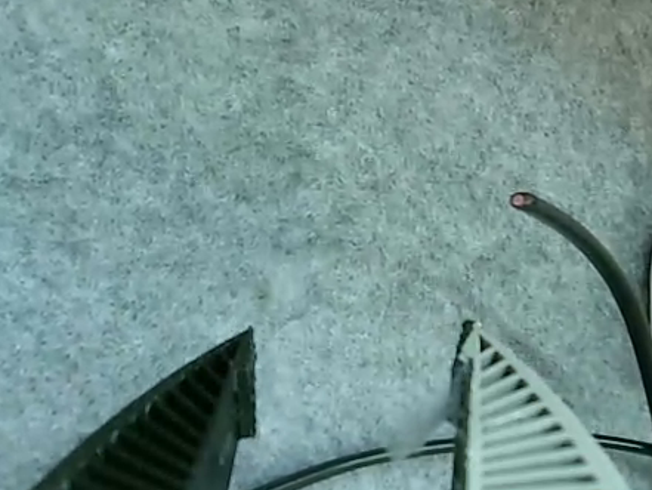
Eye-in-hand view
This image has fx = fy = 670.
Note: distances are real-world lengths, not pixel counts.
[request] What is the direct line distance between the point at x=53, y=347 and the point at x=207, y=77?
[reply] A straight line from the point at x=53, y=347 to the point at x=207, y=77 would be 72 mm long.
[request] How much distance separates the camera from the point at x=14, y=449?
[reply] The camera is separated from the point at x=14, y=449 by 127 mm.
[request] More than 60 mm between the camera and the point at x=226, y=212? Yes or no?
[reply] Yes
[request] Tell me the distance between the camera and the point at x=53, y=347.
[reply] The point at x=53, y=347 appears at a camera distance of 134 mm.
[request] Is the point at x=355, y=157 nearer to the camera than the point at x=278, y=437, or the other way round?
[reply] Comparing how far the point at x=278, y=437 and the point at x=355, y=157 are from the camera, the nearer is the point at x=278, y=437.
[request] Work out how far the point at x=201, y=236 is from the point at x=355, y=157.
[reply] Measured in 3D, the distance from the point at x=201, y=236 to the point at x=355, y=157 is 47 mm.
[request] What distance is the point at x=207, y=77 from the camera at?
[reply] Along the camera's viewing axis, the point at x=207, y=77 is 161 mm out.
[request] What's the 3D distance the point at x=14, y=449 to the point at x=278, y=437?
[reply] The distance from the point at x=14, y=449 to the point at x=278, y=437 is 55 mm.
